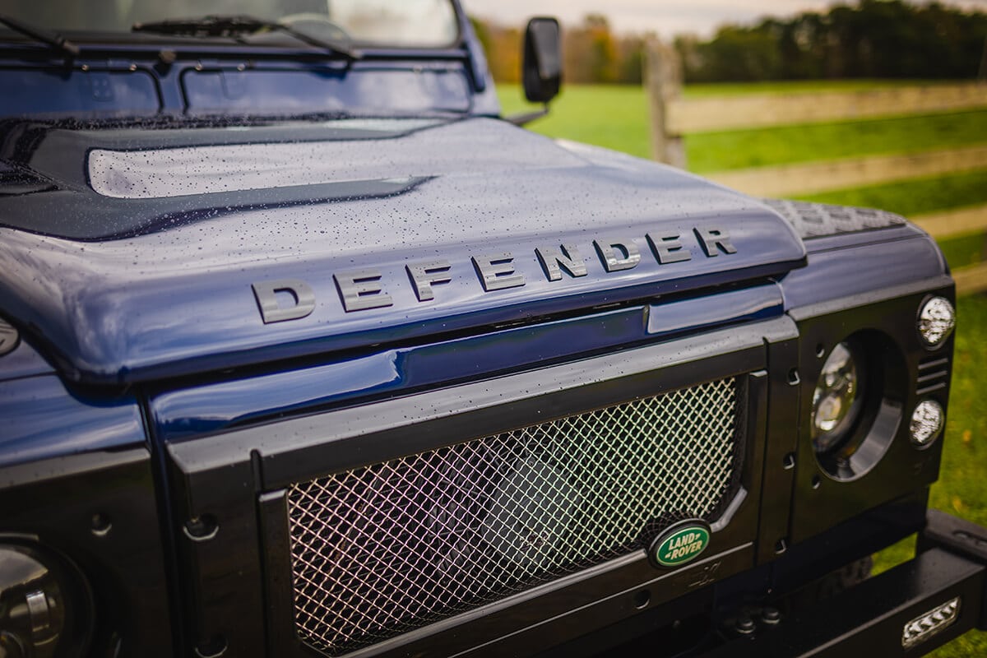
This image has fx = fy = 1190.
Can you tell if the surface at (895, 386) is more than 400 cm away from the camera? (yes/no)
No

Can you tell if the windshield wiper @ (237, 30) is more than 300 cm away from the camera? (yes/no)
No

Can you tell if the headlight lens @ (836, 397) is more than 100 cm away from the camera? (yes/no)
Yes

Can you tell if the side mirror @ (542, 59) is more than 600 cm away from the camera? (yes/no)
No

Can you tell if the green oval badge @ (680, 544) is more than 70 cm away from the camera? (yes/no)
Yes

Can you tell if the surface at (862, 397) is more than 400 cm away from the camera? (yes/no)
No

